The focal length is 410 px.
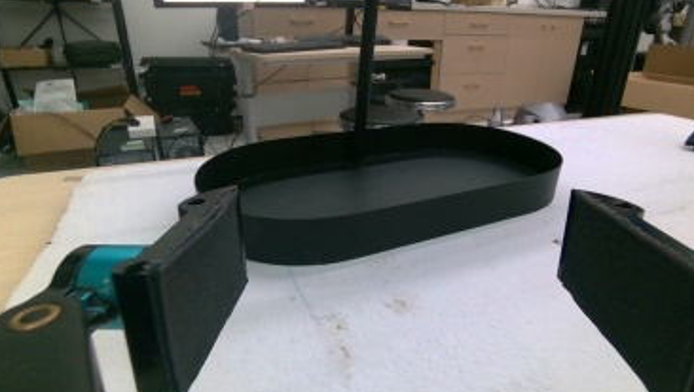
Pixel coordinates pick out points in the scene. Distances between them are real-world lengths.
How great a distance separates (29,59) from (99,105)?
1.602ft

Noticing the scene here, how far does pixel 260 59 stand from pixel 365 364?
1340 mm

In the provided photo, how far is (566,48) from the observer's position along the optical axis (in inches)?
108.29

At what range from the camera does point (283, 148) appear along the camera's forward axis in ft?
1.196

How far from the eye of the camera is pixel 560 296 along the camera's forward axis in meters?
0.220

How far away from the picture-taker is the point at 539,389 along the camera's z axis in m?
0.165

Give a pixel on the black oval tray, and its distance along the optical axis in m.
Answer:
(529,178), 0.290 m

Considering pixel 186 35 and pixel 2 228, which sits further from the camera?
pixel 186 35

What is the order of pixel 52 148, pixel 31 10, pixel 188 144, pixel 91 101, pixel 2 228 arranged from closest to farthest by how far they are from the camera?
pixel 2 228, pixel 188 144, pixel 52 148, pixel 91 101, pixel 31 10

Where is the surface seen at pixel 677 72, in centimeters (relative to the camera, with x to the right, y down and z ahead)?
(144.1, -53.7, 171.7)

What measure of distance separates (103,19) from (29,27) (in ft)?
1.365

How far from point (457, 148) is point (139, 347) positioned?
1.294 feet

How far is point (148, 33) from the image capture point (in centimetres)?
276.1

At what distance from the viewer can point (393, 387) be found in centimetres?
16.7

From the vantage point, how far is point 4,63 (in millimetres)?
2360

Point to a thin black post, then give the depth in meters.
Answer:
(368, 57), 0.347 meters

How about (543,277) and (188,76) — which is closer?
(543,277)

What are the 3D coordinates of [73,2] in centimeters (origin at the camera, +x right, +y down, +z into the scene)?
(-171.1, -121.1, 260.7)

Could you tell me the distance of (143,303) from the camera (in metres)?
0.065
